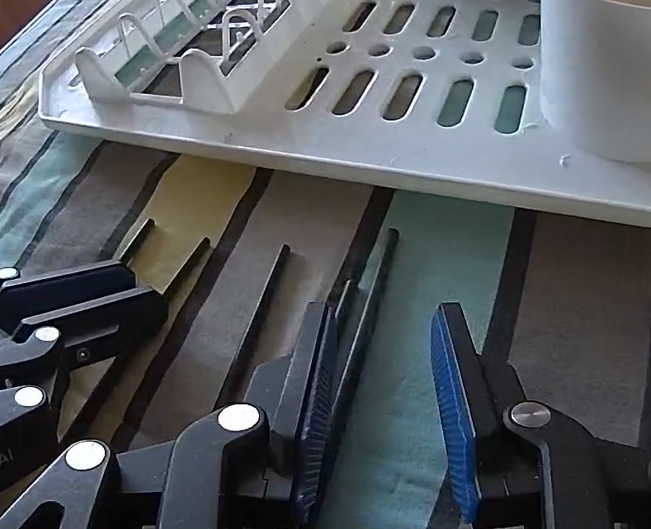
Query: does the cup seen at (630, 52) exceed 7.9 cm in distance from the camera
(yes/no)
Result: Yes
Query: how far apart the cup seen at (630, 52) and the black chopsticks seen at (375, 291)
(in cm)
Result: About 10.8 cm
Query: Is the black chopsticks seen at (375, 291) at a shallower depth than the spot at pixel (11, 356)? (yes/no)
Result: No
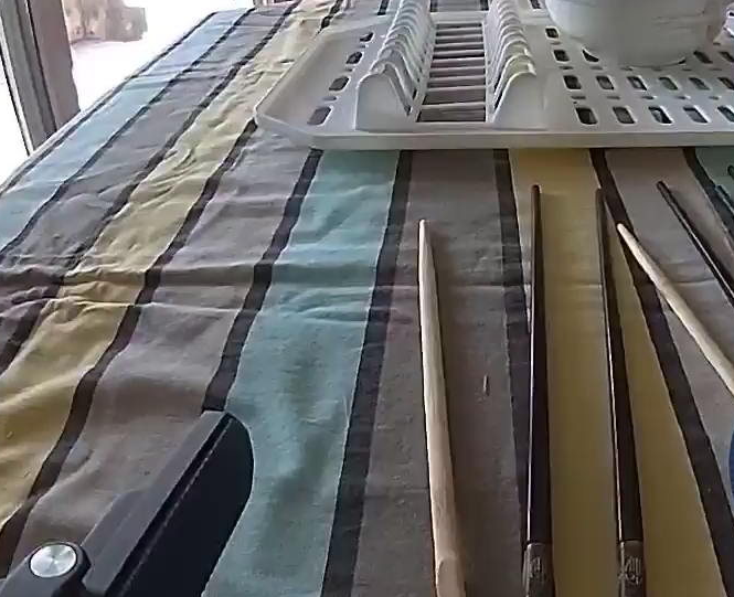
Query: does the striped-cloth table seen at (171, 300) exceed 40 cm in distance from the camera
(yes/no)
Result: No
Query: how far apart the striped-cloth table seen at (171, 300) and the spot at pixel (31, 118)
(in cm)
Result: About 109.3 cm
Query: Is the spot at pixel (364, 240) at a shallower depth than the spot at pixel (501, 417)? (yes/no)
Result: No
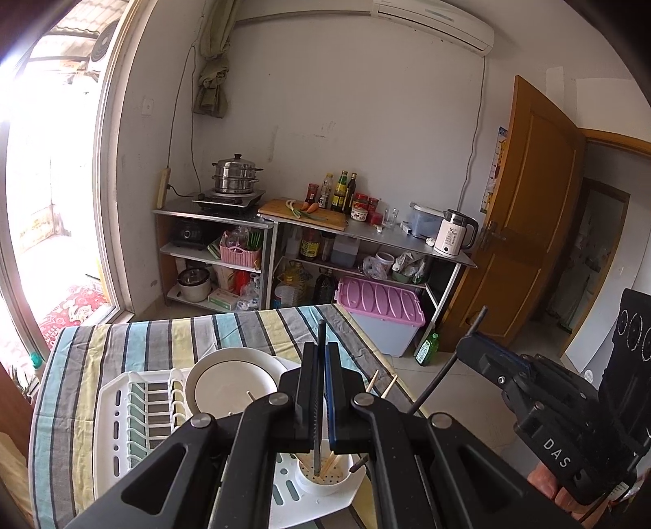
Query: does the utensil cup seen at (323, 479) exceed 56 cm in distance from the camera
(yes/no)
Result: No
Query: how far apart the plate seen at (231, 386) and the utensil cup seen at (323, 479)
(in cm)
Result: About 18.3 cm
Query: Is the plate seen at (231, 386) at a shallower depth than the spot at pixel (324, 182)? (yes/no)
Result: Yes
